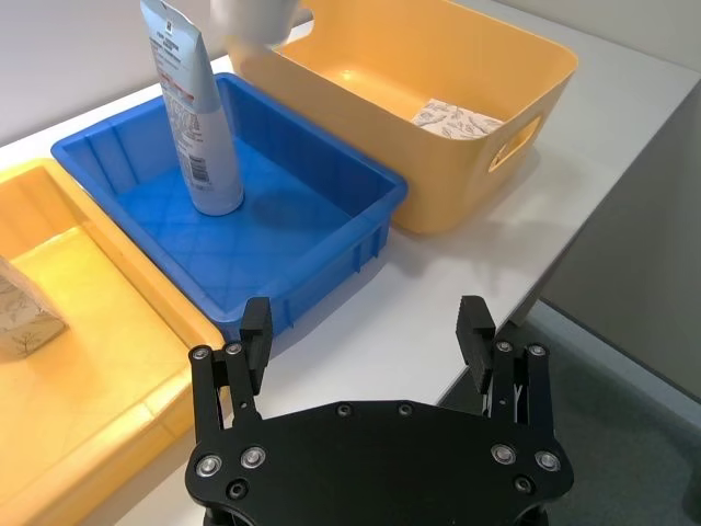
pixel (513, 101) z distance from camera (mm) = 450
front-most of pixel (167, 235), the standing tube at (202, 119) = standing tube at (202, 119)
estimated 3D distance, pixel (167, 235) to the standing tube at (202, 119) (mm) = 120
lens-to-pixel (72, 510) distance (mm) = 219
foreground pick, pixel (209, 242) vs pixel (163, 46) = pixel (163, 46)
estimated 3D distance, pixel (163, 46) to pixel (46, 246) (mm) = 209
